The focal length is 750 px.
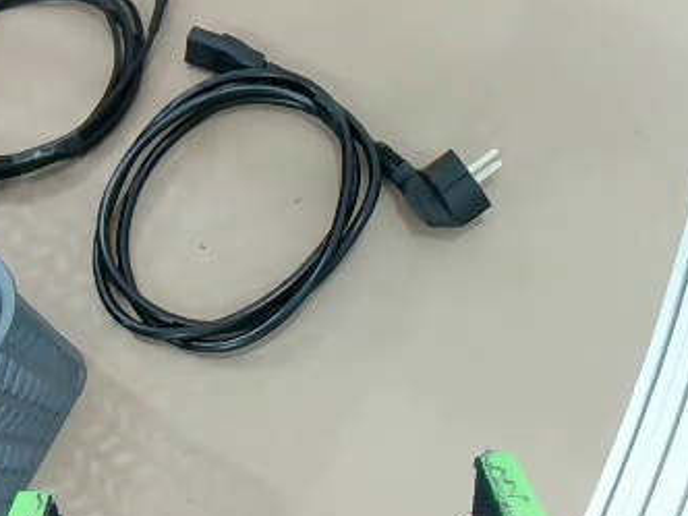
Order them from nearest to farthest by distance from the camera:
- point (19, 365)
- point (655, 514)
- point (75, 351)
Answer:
point (19, 365), point (75, 351), point (655, 514)

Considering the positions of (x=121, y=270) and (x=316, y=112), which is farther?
(x=316, y=112)

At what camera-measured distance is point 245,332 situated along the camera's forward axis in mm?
370

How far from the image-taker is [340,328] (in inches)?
15.03

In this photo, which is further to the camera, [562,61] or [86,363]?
[562,61]

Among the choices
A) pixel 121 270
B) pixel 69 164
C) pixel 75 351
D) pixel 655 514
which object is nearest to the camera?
pixel 75 351

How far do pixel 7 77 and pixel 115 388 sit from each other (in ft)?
0.68

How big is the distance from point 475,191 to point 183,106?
0.540 feet

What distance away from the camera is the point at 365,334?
38.1cm

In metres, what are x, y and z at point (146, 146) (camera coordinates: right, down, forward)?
(-0.109, -0.062, 0.401)

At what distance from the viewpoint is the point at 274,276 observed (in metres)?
0.39

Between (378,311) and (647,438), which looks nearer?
(378,311)

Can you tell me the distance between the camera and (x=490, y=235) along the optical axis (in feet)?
1.31

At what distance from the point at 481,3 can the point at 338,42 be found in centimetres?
9.5

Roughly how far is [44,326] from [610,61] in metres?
0.36

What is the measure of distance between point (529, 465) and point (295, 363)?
0.13 m

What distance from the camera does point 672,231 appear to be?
404mm

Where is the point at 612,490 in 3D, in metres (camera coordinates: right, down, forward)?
(0.197, 0.166, 0.503)

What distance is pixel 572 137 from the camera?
0.42 meters

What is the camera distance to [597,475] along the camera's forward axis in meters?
0.36

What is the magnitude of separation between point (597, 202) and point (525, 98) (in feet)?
0.24

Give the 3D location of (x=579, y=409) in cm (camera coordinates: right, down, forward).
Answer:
(12.3, 7.8, 37.3)

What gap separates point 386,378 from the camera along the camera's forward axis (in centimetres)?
37.5
